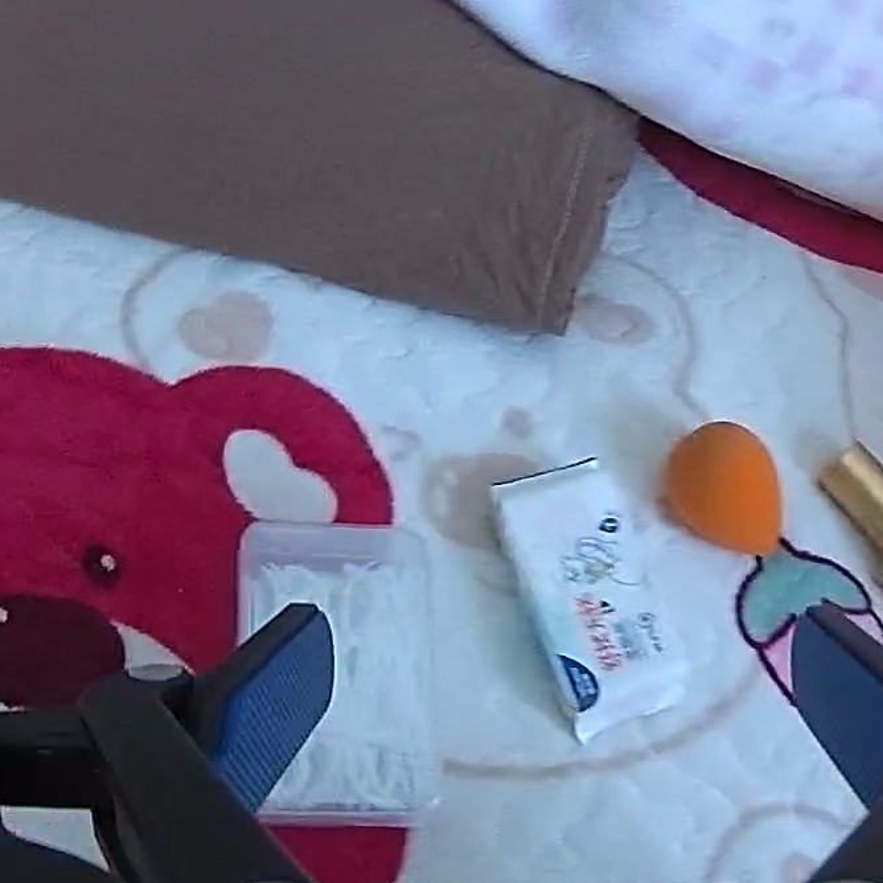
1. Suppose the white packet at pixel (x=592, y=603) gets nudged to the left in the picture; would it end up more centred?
Yes.
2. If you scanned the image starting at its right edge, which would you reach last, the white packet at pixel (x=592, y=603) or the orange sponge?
The white packet.
